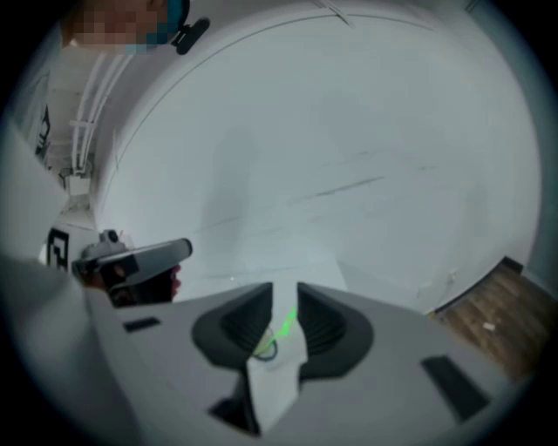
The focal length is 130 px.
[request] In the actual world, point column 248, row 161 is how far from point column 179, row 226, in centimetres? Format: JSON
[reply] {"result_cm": 62.0}
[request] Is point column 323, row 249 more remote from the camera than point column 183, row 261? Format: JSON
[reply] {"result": false}
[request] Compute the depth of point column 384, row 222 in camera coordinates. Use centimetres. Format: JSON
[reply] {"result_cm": 47.0}
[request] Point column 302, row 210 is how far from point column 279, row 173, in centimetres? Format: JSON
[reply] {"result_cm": 17.7}
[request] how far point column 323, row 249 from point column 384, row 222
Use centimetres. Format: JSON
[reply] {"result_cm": 28.6}
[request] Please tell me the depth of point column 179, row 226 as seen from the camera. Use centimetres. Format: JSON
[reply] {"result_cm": 71.7}
